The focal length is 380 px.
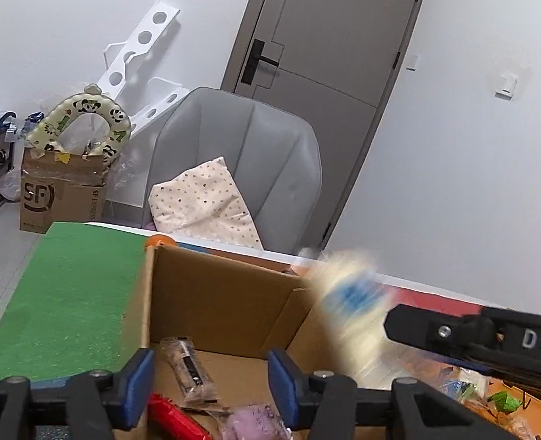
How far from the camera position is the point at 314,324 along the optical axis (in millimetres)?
323

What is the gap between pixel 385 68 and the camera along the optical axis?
1960 mm

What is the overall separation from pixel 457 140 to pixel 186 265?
1500mm

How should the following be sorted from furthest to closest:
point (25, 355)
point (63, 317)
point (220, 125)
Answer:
point (220, 125) > point (63, 317) > point (25, 355)

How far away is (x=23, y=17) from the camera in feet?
4.585

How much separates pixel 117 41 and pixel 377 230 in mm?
1569

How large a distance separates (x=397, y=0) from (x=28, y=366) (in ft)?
7.403

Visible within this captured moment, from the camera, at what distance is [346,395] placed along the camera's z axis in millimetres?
89

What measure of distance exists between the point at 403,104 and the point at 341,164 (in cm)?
51.1

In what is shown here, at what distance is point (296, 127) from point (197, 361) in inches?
36.26

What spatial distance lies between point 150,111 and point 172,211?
94.8cm

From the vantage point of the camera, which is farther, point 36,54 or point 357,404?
point 36,54

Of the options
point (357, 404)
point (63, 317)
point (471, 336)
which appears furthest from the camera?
point (63, 317)

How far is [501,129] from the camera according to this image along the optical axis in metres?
1.233

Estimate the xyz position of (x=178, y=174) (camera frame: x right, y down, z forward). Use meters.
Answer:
(-0.246, -0.126, 1.016)

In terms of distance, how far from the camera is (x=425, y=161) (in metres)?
1.643

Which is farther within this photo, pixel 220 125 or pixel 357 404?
pixel 220 125

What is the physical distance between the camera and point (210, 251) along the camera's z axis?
530mm

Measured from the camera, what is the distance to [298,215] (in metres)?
1.061

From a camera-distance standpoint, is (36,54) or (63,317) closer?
(63,317)

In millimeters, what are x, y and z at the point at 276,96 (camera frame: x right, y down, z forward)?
(44, -635, 1910)

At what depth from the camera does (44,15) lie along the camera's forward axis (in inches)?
56.28

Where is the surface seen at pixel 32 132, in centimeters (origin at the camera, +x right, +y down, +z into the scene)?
(-96.9, -39.7, 134.6)
